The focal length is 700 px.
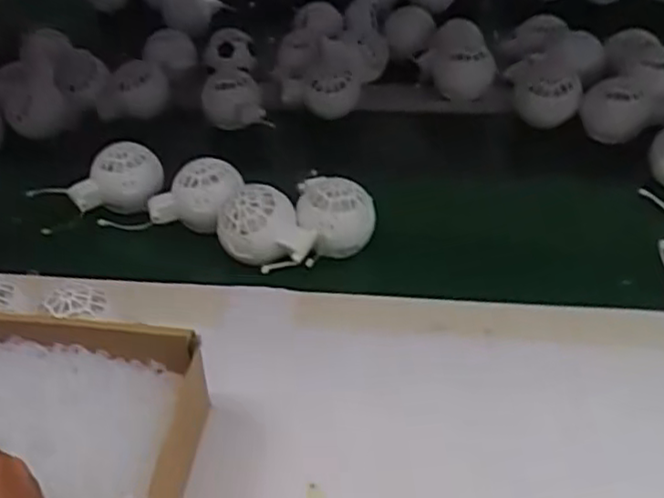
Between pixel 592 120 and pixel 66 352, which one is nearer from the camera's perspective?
pixel 66 352

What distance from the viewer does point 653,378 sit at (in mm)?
440

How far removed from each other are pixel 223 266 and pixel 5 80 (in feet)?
1.256

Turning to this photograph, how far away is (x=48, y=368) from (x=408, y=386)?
0.743ft

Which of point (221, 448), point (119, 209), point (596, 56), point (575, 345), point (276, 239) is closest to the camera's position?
point (221, 448)

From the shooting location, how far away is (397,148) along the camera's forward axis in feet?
2.459

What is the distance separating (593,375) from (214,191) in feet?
1.053

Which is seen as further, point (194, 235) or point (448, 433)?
point (194, 235)

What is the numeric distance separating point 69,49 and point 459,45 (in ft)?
1.443

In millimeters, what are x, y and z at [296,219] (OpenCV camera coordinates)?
(-27, -23, 545)

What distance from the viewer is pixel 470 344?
48.1cm

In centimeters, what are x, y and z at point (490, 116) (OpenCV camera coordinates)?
(16.4, -13.8, 74.4)

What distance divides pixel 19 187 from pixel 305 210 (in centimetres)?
27.0

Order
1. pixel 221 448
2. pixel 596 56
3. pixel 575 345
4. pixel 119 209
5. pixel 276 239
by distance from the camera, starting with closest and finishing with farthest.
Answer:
pixel 221 448 < pixel 575 345 < pixel 276 239 < pixel 119 209 < pixel 596 56

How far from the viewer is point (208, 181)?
0.576 metres

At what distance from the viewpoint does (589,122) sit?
0.670 m

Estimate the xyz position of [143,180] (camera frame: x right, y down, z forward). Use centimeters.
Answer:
(-16.3, -5.9, 60.0)

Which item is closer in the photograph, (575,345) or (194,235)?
(575,345)

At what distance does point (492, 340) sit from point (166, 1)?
2.512 ft

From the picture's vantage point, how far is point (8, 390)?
0.421 metres

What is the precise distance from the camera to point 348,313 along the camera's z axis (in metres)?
0.519

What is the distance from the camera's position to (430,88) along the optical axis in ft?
2.466

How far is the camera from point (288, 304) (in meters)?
0.524
